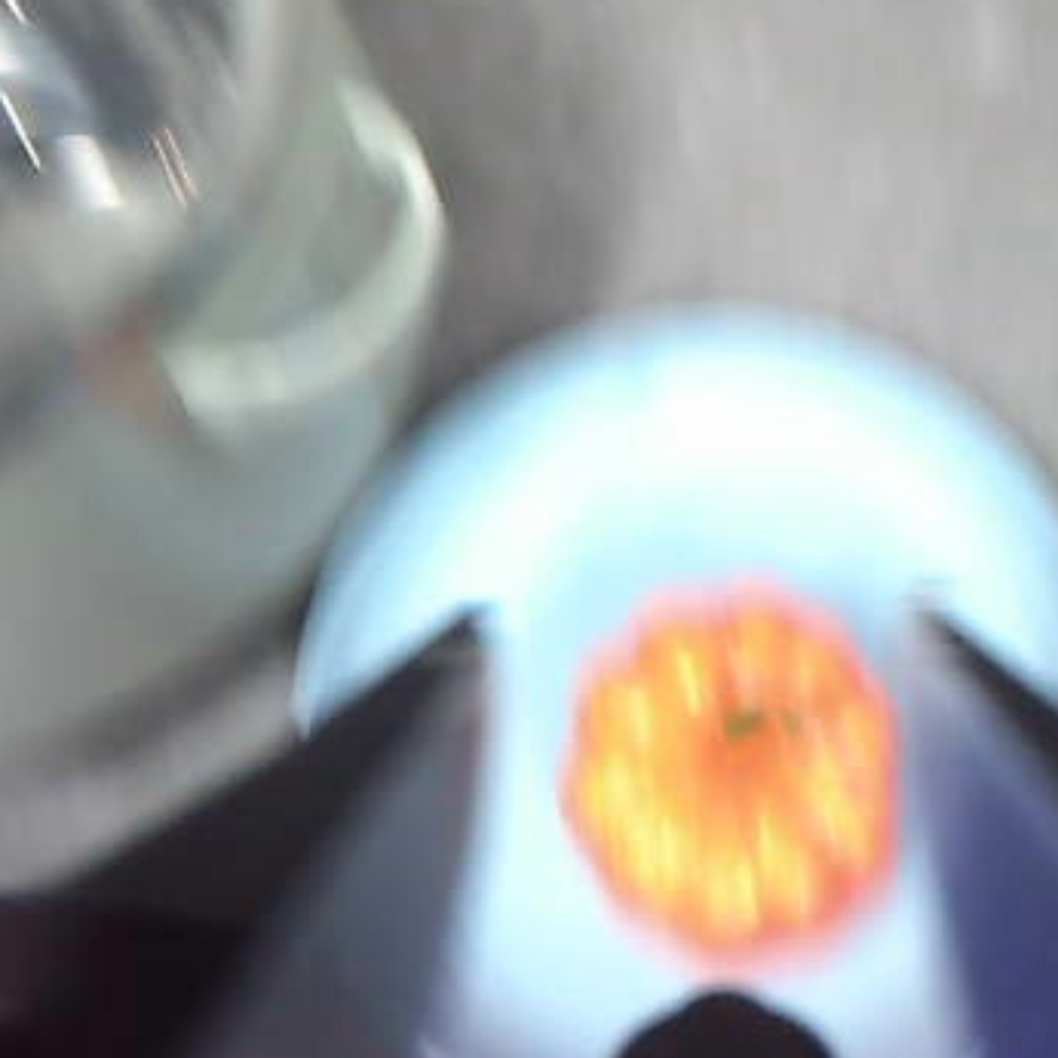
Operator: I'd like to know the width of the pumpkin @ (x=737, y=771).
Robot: 7.2 cm
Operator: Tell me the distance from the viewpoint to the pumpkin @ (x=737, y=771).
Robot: 29.3 cm
